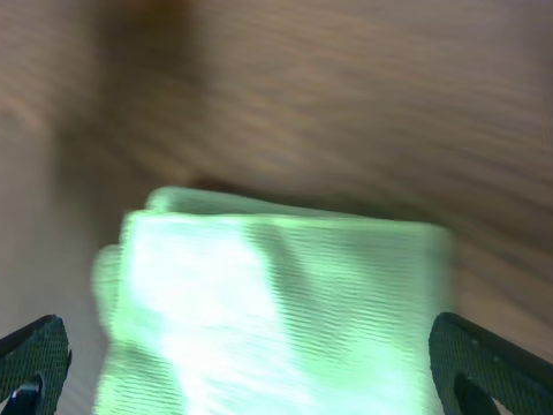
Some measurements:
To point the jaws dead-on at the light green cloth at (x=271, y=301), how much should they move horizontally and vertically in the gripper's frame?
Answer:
The alignment correction needed for the light green cloth at (x=271, y=301) in the tool frame is 12 mm to the right and 30 mm down.
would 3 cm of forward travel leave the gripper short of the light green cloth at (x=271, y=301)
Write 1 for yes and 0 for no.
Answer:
1
